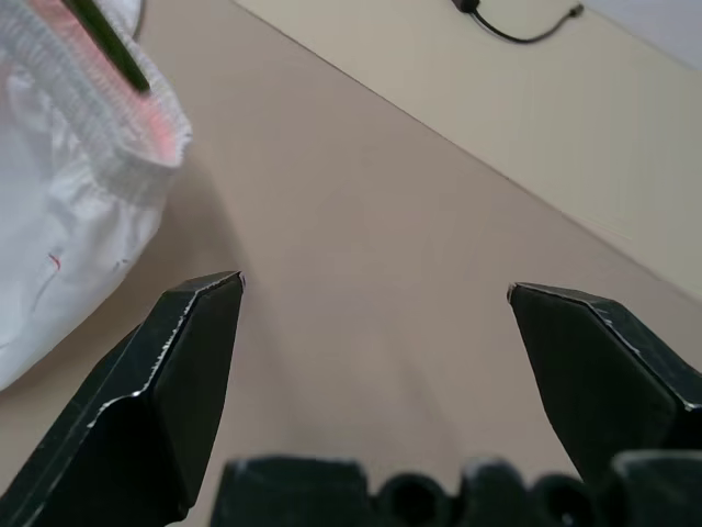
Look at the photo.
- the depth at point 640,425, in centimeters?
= 6.2
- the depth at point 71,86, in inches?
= 6.3
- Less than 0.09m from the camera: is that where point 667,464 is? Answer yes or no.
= Yes.
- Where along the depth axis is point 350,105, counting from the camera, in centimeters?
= 32.3
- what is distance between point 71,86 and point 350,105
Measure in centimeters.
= 20.1
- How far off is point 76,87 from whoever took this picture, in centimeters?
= 16.0
